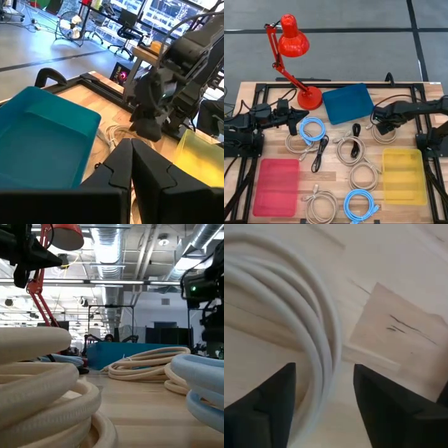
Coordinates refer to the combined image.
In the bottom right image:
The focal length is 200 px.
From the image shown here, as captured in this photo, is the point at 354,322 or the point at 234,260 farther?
the point at 354,322

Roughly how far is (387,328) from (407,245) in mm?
57

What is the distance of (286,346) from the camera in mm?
124

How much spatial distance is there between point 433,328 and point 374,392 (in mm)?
112

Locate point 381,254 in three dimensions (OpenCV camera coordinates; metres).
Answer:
(0.029, -0.053, 0.136)

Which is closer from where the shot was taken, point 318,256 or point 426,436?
point 426,436

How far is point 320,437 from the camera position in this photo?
150mm

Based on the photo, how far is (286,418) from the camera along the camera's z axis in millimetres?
78

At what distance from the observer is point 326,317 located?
0.422ft

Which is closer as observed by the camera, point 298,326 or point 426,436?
point 426,436

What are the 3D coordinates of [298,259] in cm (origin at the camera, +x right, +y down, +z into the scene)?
(-2.2, -4.4, 11.4)

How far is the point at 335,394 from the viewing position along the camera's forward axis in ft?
0.481

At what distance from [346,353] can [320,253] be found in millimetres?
68

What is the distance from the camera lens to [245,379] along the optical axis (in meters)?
0.117

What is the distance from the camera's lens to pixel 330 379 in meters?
0.137

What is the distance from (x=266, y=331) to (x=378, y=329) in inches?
3.08

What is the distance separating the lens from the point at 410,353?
166mm
